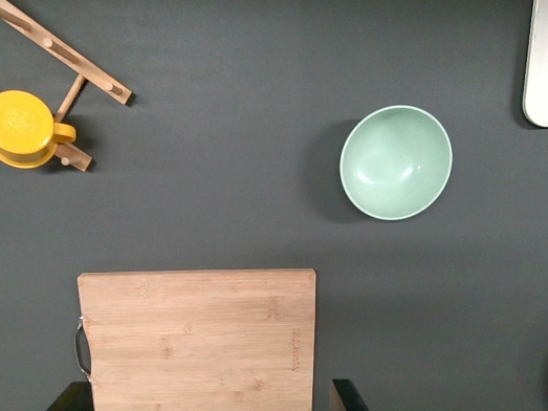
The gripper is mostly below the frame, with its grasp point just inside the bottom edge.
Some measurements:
Operator: the wooden cutting board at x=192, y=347 less than 7 inches from the end effector fingertips
(A) Yes
(B) No
Robot: B
